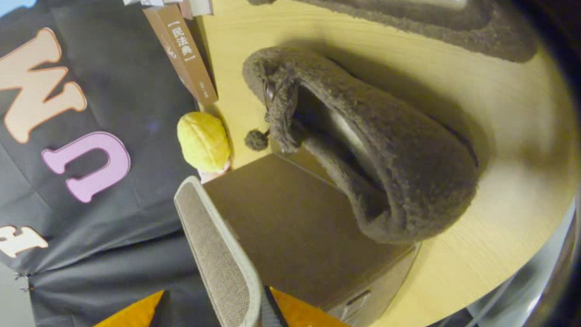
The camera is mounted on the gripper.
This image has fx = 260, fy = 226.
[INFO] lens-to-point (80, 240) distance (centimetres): 92.3
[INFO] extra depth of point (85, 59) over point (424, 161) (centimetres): 46.6
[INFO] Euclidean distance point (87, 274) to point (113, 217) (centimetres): 43.5
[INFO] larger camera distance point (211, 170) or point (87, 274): point (87, 274)
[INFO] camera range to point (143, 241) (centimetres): 112.4
